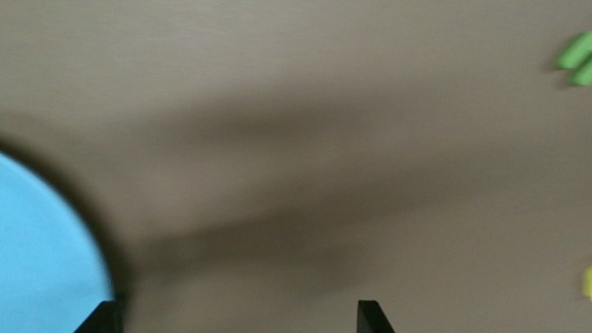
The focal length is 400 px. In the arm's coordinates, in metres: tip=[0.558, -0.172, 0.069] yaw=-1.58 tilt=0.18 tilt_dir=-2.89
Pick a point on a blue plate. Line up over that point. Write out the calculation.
Blue plate: pixel (6, 267)
Spot straight below the gripper: (242, 229)
Error right in the picture ≈ -0.136 m
Error up in the picture ≈ -0.015 m
Picture right, in the arm's axes = (cos(yaw), sin(yaw)) = (cos(-1.58), sin(-1.58)) = (-0.009, -1.000)
Picture up, in the arm's axes = (-sin(yaw), cos(yaw)) = (1.000, -0.009)
Move = error right × picture right + error up × picture up = -0.136 × (-0.009, -1.000) + (-0.015) × (1.000, -0.009) = (-0.014, 0.136) m
Target = tip + move = (0.558, -0.172) + (-0.014, 0.136) = (0.544, -0.036) m
Distance to move = √((-0.014)² + 0.136²) = 0.137 m
Lined up before the move (within 0.02 m)? 0.137 ≥ 0.02, so no
